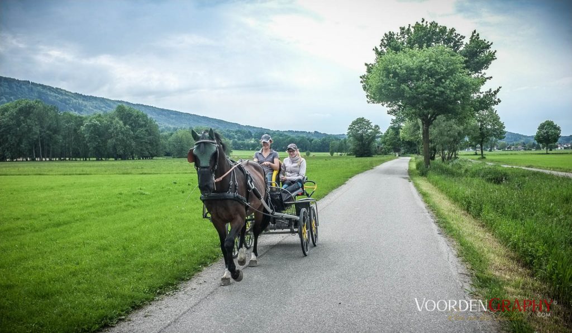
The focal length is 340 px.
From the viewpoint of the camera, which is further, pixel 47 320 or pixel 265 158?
pixel 265 158

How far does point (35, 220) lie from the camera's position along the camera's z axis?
10820mm

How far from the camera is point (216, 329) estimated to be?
3830mm

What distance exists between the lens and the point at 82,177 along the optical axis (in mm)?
29016

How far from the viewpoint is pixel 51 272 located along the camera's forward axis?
5.88 metres

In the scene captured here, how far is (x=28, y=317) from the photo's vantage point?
423cm

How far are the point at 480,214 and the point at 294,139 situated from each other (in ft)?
66.3

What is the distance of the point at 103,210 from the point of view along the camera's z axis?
12.6 meters

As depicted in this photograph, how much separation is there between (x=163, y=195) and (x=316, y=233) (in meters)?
11.1

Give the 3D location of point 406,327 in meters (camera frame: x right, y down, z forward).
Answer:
(1.35, 1.80, 3.75)

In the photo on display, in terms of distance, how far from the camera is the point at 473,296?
4.60 meters

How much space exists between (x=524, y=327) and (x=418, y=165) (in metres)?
30.1

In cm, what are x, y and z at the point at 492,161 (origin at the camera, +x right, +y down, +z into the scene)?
(3419, -83, 5544)

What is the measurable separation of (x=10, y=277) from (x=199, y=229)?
13.6 ft

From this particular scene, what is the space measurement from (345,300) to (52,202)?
14.6m

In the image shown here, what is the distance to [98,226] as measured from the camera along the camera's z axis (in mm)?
9844

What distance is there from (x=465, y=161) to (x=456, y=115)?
305 inches

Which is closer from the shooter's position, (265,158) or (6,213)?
(265,158)

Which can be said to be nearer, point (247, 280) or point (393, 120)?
point (247, 280)

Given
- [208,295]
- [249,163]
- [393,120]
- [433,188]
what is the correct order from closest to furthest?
[208,295]
[249,163]
[433,188]
[393,120]

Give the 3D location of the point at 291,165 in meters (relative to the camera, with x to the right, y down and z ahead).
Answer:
(0.13, -0.03, 8.27)

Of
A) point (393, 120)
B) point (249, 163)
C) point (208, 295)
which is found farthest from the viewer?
point (393, 120)

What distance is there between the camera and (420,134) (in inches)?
1587
